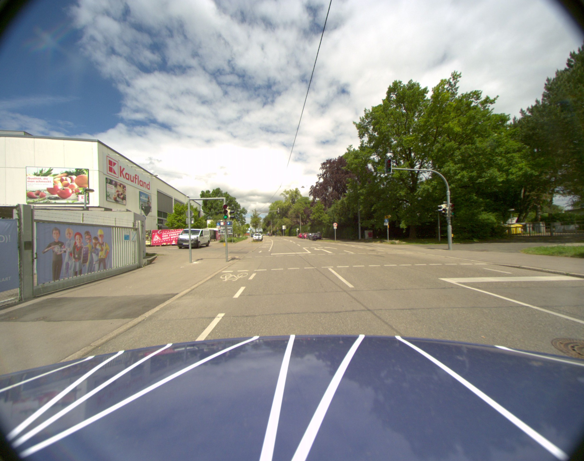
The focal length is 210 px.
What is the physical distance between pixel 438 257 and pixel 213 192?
6963cm

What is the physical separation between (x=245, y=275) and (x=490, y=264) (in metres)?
11.2

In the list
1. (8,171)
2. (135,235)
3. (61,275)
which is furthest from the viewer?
(8,171)

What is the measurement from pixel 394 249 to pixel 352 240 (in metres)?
14.0

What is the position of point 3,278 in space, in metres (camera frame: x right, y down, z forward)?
(-6.56, 1.04, 4.65)

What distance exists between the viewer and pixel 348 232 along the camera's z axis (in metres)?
33.6

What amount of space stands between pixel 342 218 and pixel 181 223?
80.5 ft

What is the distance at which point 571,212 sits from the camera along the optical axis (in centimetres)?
5092

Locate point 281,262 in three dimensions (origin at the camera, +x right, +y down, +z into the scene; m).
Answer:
(-0.65, 1.67, 11.38)

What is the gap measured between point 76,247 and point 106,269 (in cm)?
161

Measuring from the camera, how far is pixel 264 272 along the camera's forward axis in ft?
28.7

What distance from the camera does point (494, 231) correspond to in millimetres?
23129

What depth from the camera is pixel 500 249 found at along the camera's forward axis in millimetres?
14041

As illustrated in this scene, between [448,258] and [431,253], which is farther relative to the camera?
[431,253]

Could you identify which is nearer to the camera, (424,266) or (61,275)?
(61,275)

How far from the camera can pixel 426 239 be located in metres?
25.5

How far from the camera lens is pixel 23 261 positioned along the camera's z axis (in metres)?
5.10

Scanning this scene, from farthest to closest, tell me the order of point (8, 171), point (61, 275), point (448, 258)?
point (8, 171), point (448, 258), point (61, 275)

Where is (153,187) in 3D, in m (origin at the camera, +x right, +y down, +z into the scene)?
(-22.77, -7.38, 33.51)

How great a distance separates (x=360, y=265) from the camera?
32.6 feet

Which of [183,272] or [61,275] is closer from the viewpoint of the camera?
[61,275]

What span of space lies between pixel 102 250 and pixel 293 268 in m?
7.53

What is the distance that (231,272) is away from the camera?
9.26 meters
